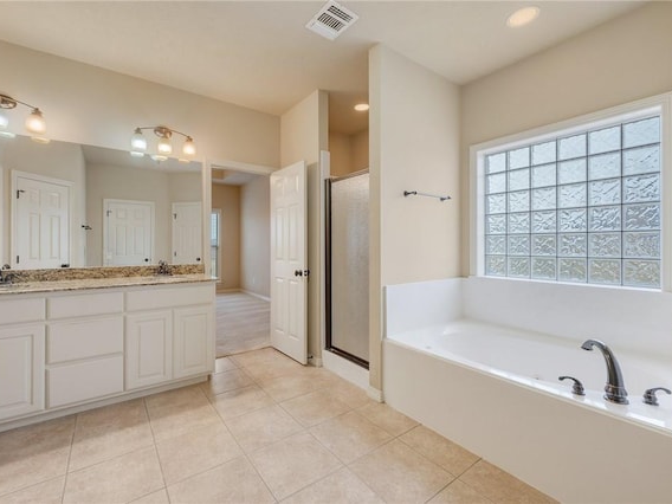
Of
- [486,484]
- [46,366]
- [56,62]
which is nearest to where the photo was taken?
[486,484]

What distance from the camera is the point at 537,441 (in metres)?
1.51

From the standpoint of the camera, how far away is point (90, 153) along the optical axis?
258 cm

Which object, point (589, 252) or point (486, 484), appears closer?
point (486, 484)

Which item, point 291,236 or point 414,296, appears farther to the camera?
point 291,236

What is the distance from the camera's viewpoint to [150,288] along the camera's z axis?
2.36 m

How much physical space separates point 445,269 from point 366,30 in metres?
2.02

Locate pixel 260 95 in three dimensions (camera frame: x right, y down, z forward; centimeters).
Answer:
(-76, -159, 309)

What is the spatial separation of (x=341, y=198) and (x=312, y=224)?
0.42 metres

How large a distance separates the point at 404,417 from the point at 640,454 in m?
1.20

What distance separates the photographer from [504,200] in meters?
2.82

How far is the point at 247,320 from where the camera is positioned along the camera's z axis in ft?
15.5

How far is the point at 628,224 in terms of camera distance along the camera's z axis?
213 cm

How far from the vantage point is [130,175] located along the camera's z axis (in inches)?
109

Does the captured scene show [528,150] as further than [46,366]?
Yes

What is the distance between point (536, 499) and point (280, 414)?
1486 millimetres

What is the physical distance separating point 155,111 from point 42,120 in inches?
32.9

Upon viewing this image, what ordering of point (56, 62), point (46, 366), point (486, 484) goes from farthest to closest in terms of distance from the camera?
point (56, 62) → point (46, 366) → point (486, 484)

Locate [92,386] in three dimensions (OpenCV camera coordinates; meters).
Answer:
(-1.71, 0.95, 2.12)

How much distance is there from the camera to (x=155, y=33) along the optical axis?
2178mm

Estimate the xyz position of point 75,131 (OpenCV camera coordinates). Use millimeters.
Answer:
(-2165, -996, 2501)

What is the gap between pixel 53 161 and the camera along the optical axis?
242 centimetres

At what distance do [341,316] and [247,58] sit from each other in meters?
2.35
